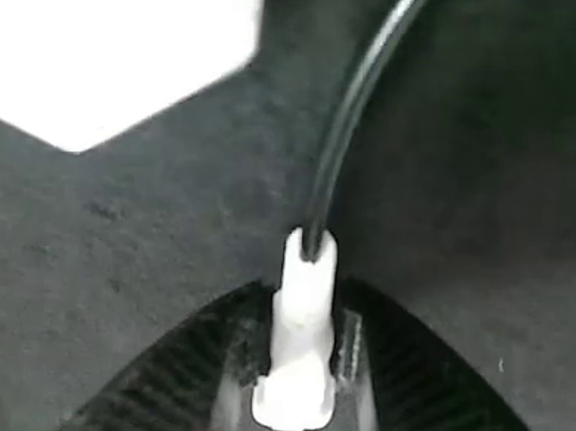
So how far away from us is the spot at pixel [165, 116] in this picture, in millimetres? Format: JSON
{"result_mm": 103}
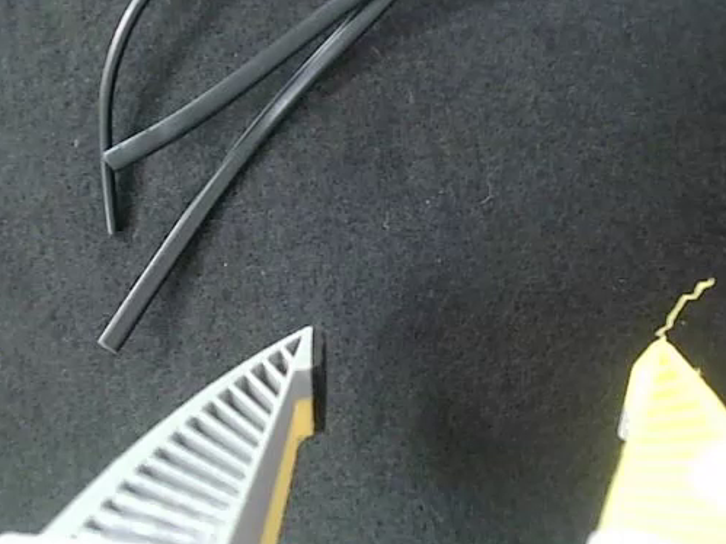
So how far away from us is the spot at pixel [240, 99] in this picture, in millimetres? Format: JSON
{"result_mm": 169}
